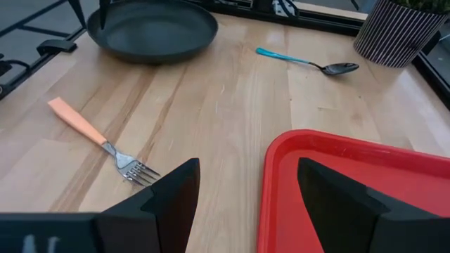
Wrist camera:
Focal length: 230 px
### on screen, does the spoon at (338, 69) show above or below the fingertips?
above

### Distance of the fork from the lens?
259 mm

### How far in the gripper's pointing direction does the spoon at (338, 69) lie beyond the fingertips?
335 mm

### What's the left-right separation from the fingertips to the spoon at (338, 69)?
199 mm to the right

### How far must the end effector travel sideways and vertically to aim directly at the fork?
115 mm to the left, then 81 mm down

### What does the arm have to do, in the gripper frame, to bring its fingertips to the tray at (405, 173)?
225 mm to the right, then 105 mm down, then 159 mm forward

